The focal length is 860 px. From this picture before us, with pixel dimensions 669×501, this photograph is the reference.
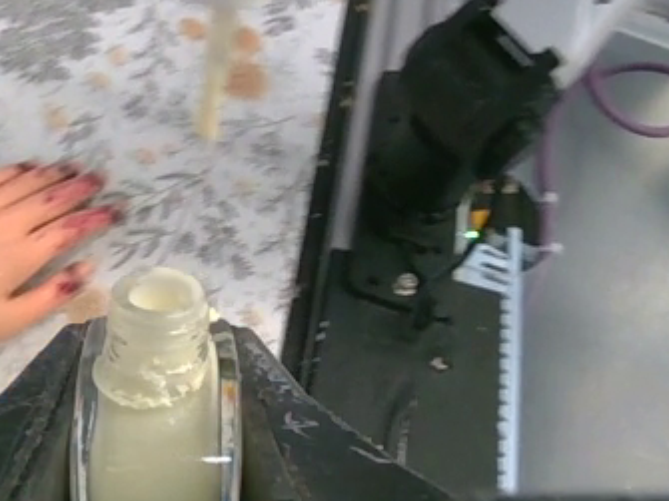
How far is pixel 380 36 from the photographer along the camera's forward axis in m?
0.697

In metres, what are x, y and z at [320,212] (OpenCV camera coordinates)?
(-0.012, -0.025, 0.582)

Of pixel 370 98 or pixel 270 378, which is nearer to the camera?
pixel 270 378

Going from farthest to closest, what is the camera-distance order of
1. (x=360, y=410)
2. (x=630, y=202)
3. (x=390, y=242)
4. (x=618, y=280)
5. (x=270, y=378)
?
(x=630, y=202)
(x=618, y=280)
(x=390, y=242)
(x=360, y=410)
(x=270, y=378)

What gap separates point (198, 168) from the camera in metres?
0.565

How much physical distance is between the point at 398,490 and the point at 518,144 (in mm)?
437

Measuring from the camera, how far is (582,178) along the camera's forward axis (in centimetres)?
68.8

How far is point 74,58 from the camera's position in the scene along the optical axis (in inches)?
22.60

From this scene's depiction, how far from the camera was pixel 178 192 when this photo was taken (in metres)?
0.549

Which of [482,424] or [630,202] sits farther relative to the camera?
[630,202]

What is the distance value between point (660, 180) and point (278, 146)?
309 millimetres

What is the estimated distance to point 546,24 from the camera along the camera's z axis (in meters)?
0.484

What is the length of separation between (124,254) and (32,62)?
0.525ft

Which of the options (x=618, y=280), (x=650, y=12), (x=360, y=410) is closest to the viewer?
(x=360, y=410)

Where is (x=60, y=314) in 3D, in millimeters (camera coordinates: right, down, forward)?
(-157, 37, 474)

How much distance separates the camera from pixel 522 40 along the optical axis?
487mm

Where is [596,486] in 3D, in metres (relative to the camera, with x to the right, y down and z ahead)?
(0.151, 0.140, 0.549)

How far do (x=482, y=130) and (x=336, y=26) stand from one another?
236mm

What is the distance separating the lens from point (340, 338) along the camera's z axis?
1.744 ft

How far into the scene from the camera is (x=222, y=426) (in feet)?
0.341

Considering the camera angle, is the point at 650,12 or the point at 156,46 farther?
the point at 650,12

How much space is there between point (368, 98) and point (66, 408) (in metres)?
0.566

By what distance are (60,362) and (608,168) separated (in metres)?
0.636
